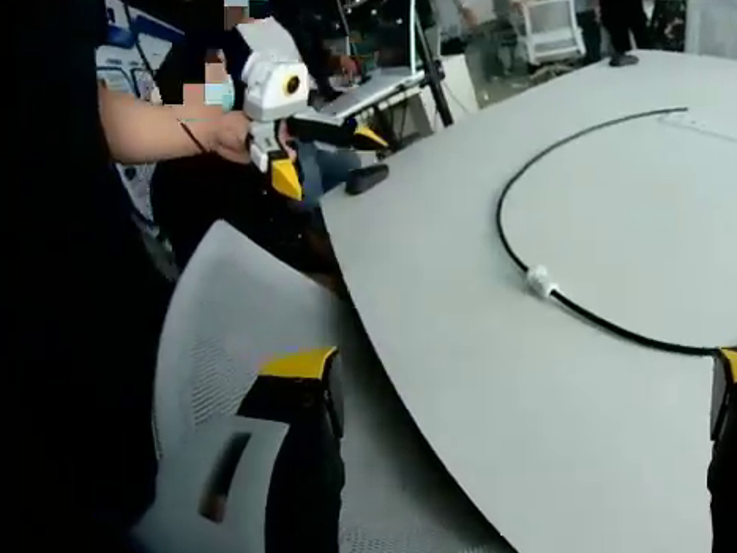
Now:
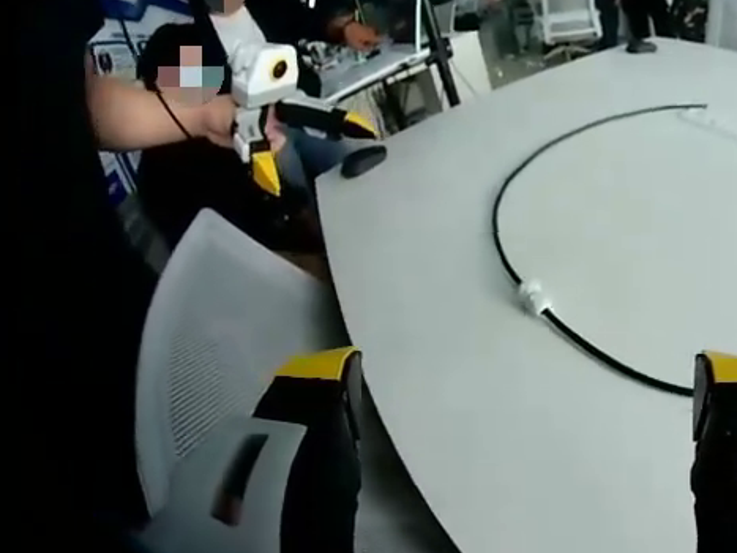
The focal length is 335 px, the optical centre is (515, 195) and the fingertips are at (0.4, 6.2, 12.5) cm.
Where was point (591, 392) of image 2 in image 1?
[601, 361]
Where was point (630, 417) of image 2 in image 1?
[640, 381]
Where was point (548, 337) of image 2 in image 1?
[558, 315]
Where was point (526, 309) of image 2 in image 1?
[535, 292]
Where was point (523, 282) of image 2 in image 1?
[529, 269]
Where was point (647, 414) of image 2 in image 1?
[657, 379]
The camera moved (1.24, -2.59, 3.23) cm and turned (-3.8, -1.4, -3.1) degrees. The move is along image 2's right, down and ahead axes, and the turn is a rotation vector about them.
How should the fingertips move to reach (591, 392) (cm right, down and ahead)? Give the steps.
In image 1: (601, 361)
Lens distortion: too large to triangulate
Depth by eye ≈ 20.8 cm
Right of the camera ≈ 5.5 cm
Down from the camera ≈ 14.3 cm
Offset = (right, down, depth) - fingertips = (5.5, 14.3, 20.8) - (0.4, 6.2, 12.5) = (5.1, 8.1, 8.3) cm
If I closed now, would that point be between the fingertips? no
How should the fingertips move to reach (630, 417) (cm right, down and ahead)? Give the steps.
In image 1: (640, 381)
Lens distortion: too large to triangulate
Depth by eye ≈ 18.4 cm
Right of the camera ≈ 8.0 cm
Down from the camera ≈ 15.4 cm
Offset = (right, down, depth) - fingertips = (8.0, 15.4, 18.4) - (0.4, 6.2, 12.5) = (7.6, 9.2, 5.9) cm
If I closed now, would that point be between the fingertips? no
